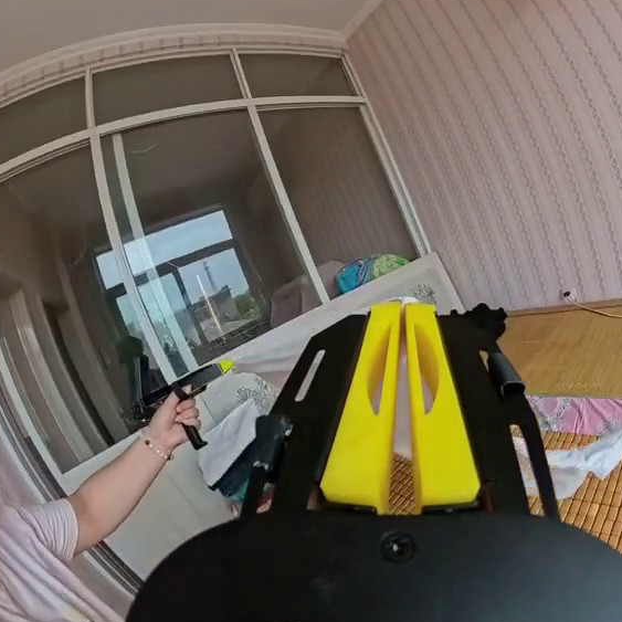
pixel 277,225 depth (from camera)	6.5 ft
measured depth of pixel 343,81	7.2 ft
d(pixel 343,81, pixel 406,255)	5.3 ft
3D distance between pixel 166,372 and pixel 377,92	8.1 ft
